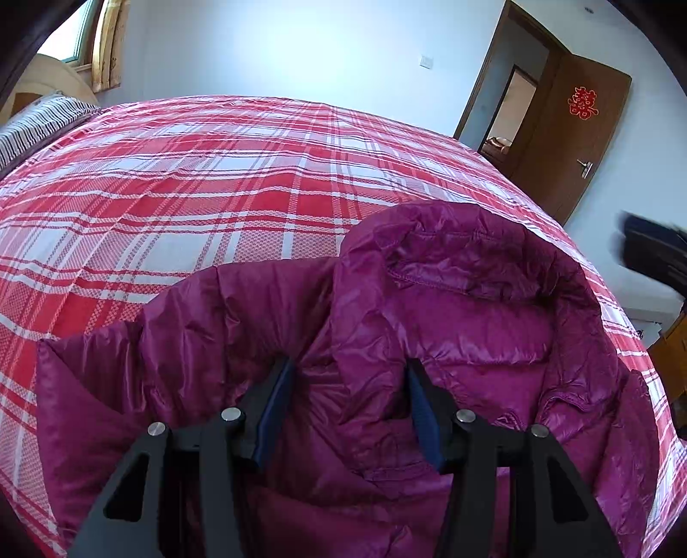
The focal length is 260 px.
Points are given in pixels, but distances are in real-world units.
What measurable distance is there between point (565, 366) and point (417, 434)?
0.449ft

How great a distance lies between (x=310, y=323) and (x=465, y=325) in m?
0.089

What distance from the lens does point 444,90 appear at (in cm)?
144.0

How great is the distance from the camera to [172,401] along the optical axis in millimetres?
78

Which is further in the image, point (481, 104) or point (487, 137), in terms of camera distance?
point (487, 137)

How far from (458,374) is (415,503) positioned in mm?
70

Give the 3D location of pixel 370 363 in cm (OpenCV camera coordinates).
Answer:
(0.9, 2.5, 9.4)

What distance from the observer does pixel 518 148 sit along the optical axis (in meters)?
1.877

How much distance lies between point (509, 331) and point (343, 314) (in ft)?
0.395

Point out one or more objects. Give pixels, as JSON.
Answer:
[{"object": "open brown door", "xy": [570, 141]}, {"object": "striped pillow", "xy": [38, 120]}]

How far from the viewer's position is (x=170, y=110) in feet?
1.496

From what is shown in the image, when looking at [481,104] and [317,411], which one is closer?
[317,411]

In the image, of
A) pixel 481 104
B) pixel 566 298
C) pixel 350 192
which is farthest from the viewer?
pixel 481 104

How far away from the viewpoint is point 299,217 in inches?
7.65

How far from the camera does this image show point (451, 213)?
132 mm

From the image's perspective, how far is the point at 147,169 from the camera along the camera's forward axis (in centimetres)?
21.2

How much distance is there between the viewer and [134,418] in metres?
0.070

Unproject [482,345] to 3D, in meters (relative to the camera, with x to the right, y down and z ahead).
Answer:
(0.078, 0.029, 0.136)
